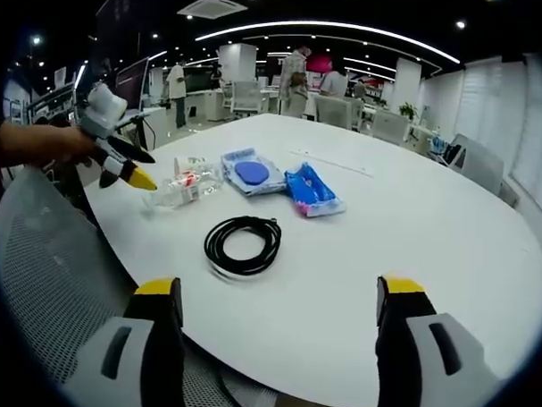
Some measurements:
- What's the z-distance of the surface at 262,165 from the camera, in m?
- approx. 0.488m
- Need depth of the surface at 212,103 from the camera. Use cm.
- approx. 383.8cm
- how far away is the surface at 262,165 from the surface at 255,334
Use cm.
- approx. 39.8cm
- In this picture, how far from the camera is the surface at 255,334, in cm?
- approx. 17.7cm
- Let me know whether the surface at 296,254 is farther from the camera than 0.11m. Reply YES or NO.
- YES
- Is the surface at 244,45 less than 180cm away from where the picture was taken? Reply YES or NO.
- NO
